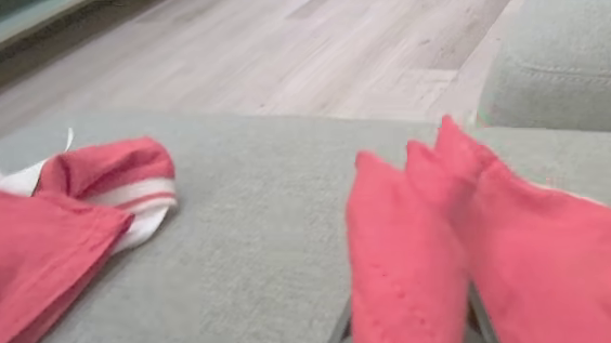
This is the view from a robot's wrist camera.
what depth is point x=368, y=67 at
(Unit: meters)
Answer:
That's 1.315 meters.
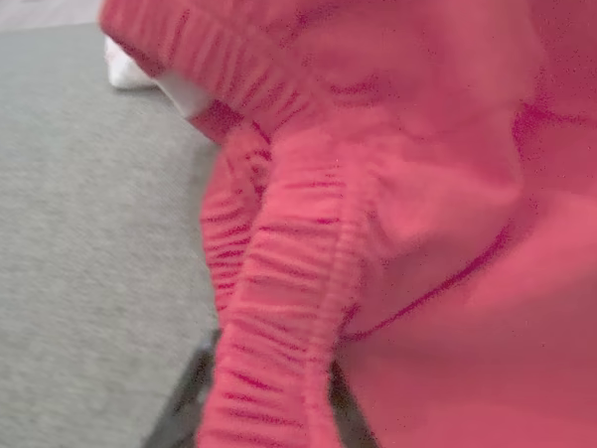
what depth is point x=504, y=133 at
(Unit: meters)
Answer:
That's 0.106 meters.
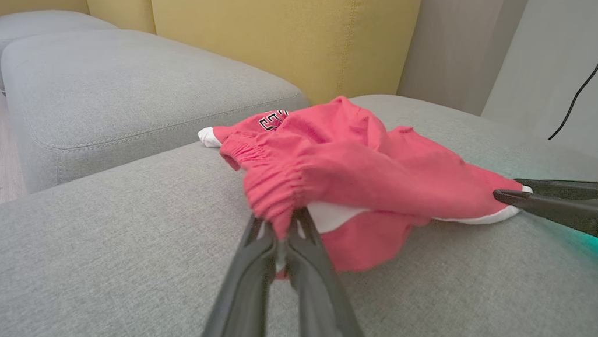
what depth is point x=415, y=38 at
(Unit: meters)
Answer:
That's 0.828 meters.
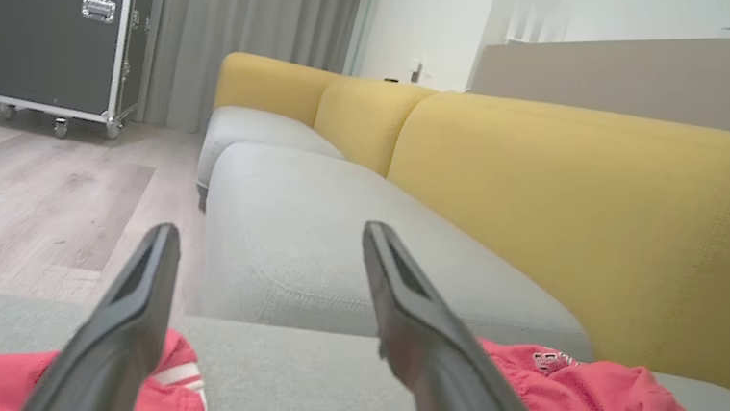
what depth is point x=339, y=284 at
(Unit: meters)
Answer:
That's 0.644 meters.
